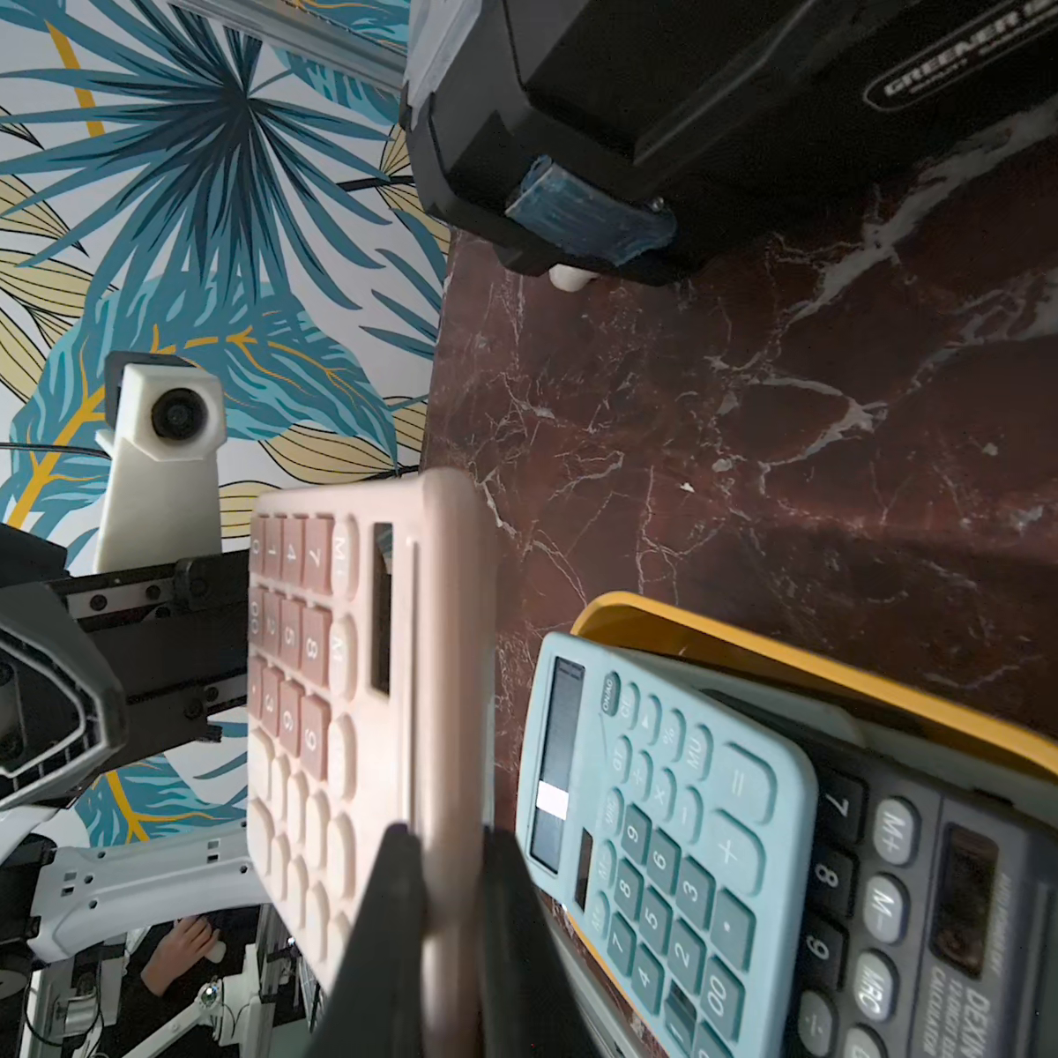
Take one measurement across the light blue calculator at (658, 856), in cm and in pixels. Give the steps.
Real span ≈ 11.8 cm
Edge pixels: (639, 1012), (681, 685)
Apparent span = √((681 - 639)² + (1012 - 685)²) = 330 px
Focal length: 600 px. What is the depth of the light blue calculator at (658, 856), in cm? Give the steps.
Distance from the camera = focal length × real span / apparent span = 600 × 11.8 / 330 = 21.5 cm
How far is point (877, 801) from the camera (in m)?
0.179
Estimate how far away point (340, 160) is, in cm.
75.3
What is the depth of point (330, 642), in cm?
14.6
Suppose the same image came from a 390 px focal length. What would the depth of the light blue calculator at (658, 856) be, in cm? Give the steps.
Distance from the camera = focal length × real span / apparent span = 390 × 11.8 / 330 = 13.9 cm
